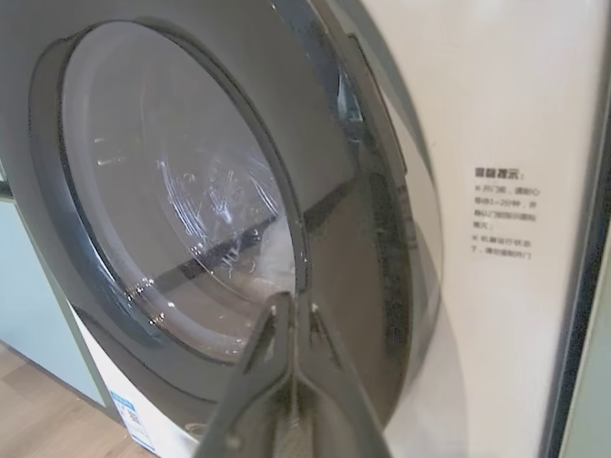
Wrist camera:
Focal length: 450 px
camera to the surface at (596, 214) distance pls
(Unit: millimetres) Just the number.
206
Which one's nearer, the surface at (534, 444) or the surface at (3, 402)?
surface at (534, 444)
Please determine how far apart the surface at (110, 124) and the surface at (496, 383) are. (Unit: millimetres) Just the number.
388
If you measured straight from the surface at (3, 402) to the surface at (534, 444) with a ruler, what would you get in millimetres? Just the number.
1104
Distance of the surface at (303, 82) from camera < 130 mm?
Nope.
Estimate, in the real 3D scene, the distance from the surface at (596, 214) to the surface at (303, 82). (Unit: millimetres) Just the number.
154
